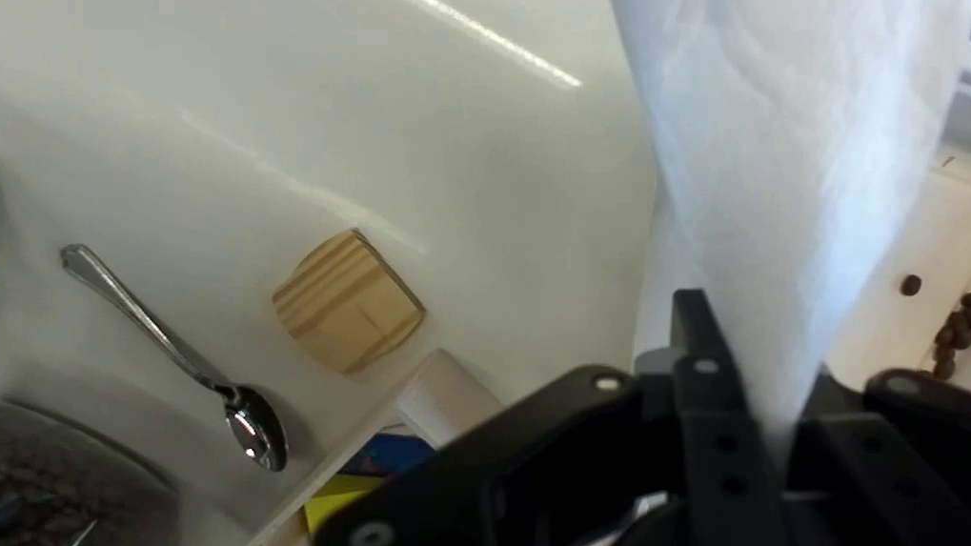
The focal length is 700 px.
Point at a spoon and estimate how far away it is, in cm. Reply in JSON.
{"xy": [176, 352], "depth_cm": 39.4}
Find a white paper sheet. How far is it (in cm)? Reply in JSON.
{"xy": [789, 141], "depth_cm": 14.8}
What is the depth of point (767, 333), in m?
0.136
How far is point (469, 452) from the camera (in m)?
0.102
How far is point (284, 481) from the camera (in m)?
0.414
